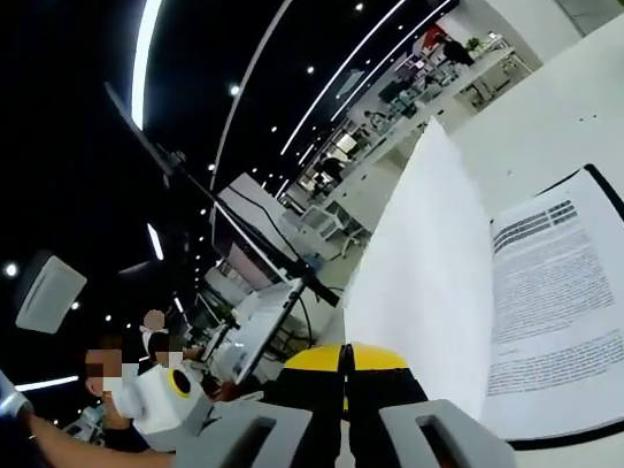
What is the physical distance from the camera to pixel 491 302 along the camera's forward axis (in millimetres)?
200

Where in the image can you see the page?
[418,270]

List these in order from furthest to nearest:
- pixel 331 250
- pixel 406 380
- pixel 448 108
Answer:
pixel 331 250 → pixel 448 108 → pixel 406 380

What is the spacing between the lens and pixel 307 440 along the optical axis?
4.7cm

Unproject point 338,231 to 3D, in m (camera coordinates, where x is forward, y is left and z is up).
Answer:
(3.190, -0.348, 0.031)

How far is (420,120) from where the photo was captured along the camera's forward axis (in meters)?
2.160

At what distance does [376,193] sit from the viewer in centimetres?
255.4

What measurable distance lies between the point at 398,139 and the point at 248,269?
7.488 feet

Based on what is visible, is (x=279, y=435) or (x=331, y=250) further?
(x=331, y=250)

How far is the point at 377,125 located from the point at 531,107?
18.543ft

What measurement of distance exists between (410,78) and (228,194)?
431.3 centimetres

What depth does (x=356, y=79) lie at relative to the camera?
17.838 ft

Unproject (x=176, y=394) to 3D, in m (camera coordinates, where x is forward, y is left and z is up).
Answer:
(0.136, 0.111, -0.122)

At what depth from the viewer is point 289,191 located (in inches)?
227.78

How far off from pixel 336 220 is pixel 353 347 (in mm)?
3042

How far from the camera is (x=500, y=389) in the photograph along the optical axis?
12.6 cm

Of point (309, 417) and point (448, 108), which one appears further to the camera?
point (448, 108)

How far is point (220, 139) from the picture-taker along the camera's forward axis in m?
3.348
